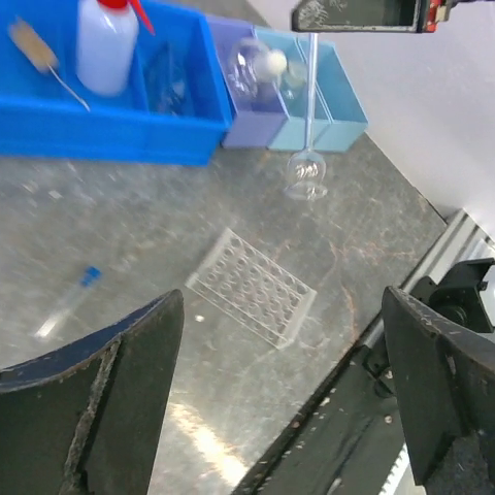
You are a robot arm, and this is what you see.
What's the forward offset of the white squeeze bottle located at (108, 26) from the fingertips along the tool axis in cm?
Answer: 37.4 cm or so.
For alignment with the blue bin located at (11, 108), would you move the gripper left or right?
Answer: Left, as far as I can tell.
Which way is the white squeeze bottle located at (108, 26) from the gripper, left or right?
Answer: Hmm, left.
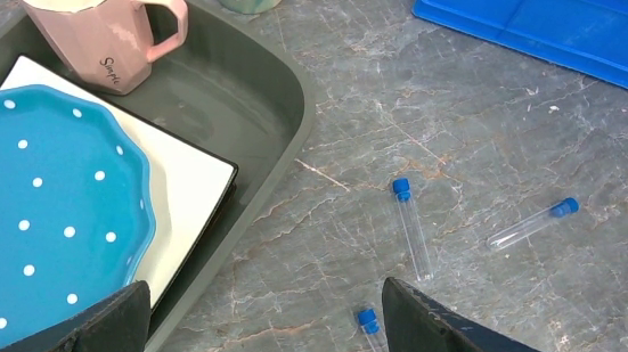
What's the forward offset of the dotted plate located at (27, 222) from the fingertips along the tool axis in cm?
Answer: 12.6 cm or so.
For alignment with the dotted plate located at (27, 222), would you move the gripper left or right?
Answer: Left, as far as I can tell.
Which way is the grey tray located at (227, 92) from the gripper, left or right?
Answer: Hmm, left.
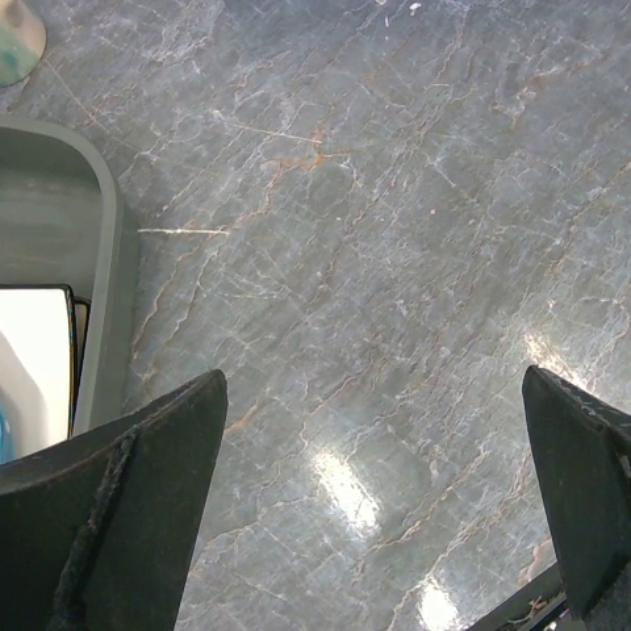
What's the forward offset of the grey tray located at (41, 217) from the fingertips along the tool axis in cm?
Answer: 20.2 cm or so.
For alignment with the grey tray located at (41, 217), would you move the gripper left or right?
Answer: Left, as far as I can tell.
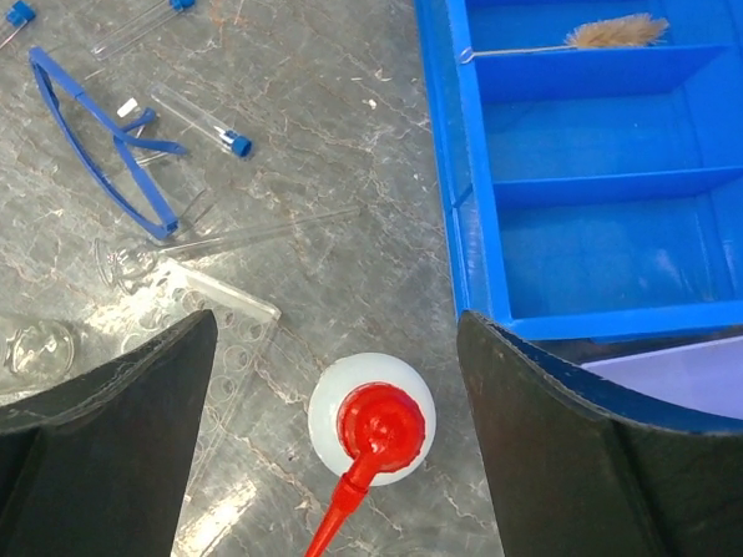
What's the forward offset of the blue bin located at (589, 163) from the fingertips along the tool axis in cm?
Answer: 19.8 cm or so.
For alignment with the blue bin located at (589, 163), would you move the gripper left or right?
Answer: Right, as far as I can tell.
